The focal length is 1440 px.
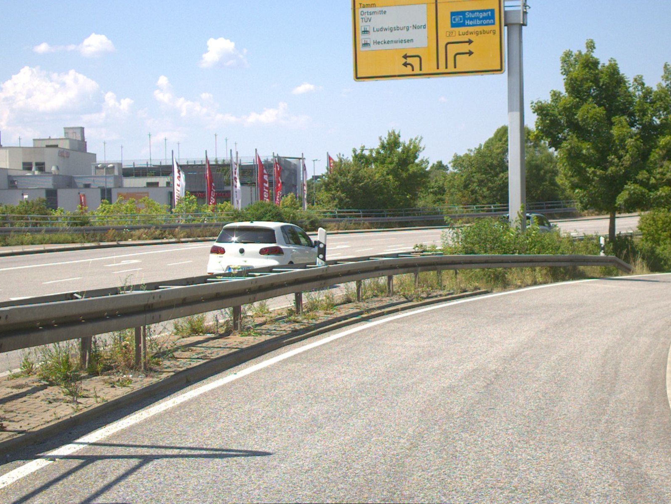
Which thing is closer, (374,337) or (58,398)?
(58,398)

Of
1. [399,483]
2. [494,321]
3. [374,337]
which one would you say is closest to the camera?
[399,483]

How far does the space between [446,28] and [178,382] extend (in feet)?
90.6

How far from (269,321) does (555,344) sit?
4197mm

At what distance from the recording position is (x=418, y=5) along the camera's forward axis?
39.5 meters

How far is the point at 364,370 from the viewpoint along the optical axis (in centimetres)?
1519

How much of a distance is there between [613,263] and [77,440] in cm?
3403

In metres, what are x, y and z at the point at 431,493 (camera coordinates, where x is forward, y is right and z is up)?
(8.39, 0.56, -1.40)

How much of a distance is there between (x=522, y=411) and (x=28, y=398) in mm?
4111

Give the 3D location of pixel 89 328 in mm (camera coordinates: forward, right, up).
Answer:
(11438, -1959, -604)

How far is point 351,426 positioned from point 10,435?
2.71 meters

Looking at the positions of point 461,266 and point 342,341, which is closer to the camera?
point 342,341

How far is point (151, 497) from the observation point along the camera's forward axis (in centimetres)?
803

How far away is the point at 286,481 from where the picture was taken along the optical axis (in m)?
8.68

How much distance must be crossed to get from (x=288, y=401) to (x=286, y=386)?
1.16 metres

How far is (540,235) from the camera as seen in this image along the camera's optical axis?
38.3m

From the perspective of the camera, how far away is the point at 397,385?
45.5 feet

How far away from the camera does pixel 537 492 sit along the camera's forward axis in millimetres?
8557

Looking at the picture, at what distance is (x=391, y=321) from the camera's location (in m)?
22.2

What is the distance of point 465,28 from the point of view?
39.1 m

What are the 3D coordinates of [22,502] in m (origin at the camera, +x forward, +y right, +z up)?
(7.78, -1.70, -1.35)

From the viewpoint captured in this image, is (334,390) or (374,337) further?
(374,337)

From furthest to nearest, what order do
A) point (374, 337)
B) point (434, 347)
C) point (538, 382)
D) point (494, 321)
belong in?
point (494, 321) > point (374, 337) > point (434, 347) > point (538, 382)
